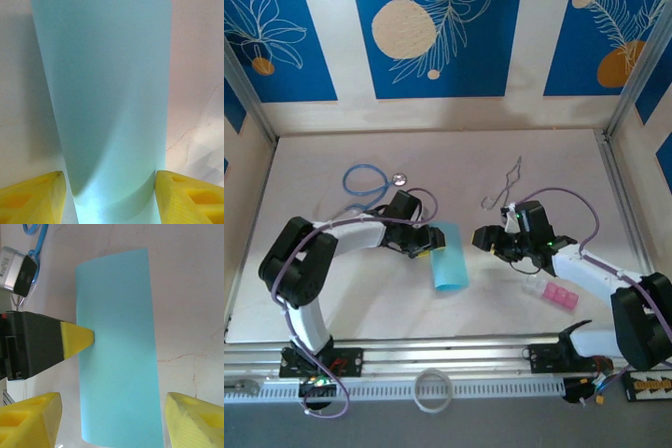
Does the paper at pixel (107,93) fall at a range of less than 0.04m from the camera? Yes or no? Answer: no
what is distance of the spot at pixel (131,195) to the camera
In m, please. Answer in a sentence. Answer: The camera is 0.091m from the spot at pixel (131,195).
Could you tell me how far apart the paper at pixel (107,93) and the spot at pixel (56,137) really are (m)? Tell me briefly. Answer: Somewhere around 0.038m.
